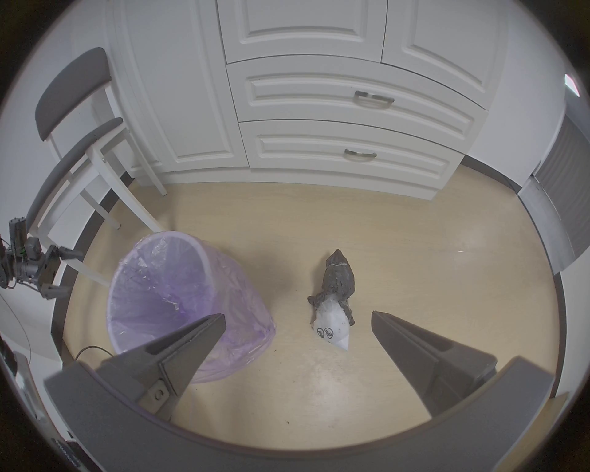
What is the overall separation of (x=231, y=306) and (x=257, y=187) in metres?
0.548

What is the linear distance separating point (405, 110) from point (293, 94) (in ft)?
1.044

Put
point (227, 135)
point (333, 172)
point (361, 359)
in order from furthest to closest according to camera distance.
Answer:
point (333, 172)
point (227, 135)
point (361, 359)

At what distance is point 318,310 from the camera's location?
344mm

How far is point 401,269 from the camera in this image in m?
0.431

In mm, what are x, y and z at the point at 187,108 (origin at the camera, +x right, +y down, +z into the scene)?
(-360, -426, 374)

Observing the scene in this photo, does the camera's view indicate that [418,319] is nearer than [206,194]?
Yes

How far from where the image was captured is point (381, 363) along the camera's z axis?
30.1cm

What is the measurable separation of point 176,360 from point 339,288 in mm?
297

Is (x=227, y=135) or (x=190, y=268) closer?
(x=190, y=268)

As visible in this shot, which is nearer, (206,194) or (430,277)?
(430,277)

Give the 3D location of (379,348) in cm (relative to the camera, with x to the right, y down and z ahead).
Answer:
(21.2, 28.0, 32.1)

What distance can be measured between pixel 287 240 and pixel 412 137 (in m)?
0.522

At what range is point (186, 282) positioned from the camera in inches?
8.86

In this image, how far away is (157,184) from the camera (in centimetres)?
59.4

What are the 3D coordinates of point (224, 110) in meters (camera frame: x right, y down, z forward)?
(-0.220, -0.394, 0.391)

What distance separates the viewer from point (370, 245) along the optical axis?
480 millimetres

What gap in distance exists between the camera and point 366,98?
322mm

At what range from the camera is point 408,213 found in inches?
21.68

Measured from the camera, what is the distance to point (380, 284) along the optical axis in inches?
16.22

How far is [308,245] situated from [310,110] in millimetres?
400

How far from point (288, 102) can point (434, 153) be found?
50.3cm

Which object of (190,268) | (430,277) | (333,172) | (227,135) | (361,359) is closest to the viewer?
(190,268)
